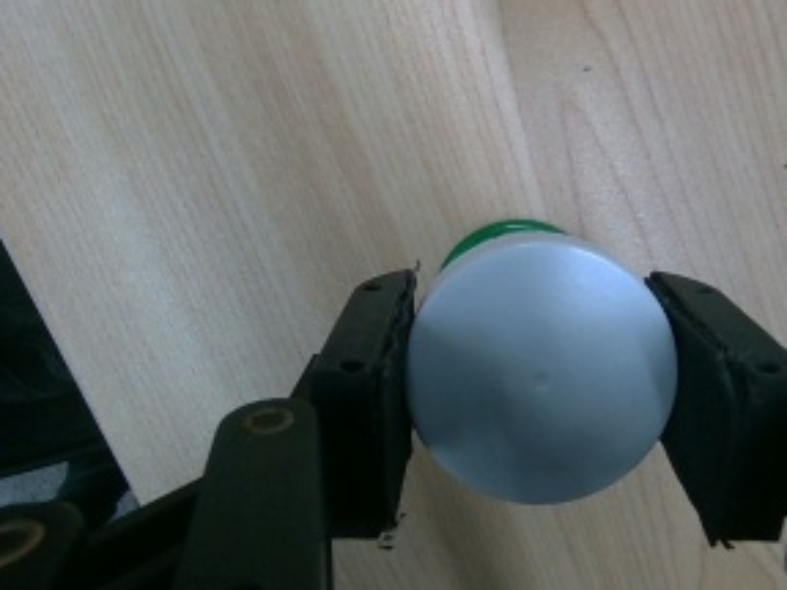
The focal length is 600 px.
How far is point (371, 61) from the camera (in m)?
0.131
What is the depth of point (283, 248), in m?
0.137
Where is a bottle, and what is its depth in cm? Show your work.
Location: (538, 369)
Opposite edges: (542, 231), (542, 503)
Size in pixels = 503 - 231 = 272 px
True size ~ 3.9 cm
Depth = focal length * true size / size in pixels = 600 * 3.9 / 272 = 8.6 cm
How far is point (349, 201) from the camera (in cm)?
13.6
